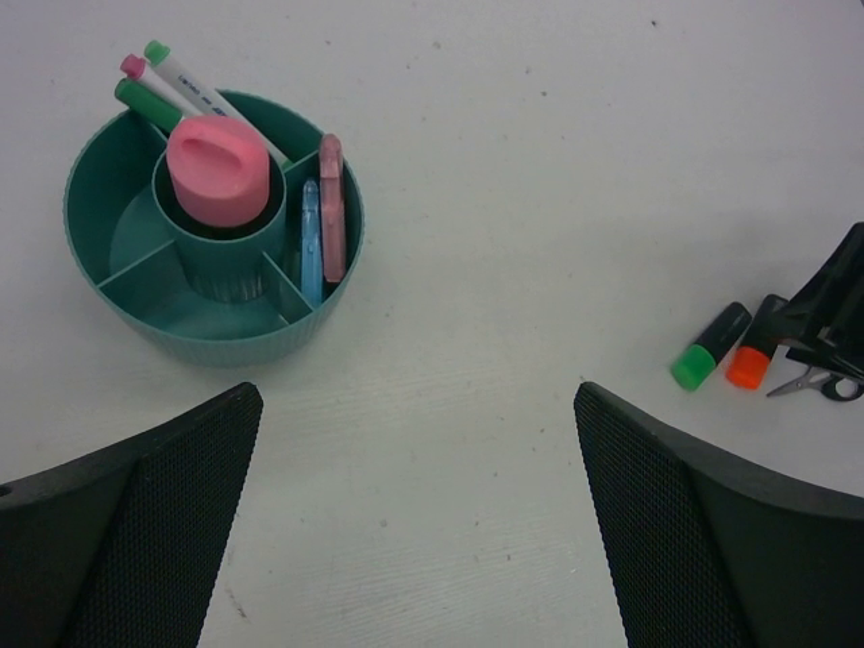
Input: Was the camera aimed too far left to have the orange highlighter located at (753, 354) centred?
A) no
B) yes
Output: B)
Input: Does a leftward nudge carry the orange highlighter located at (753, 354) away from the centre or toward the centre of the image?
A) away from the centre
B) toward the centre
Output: B)
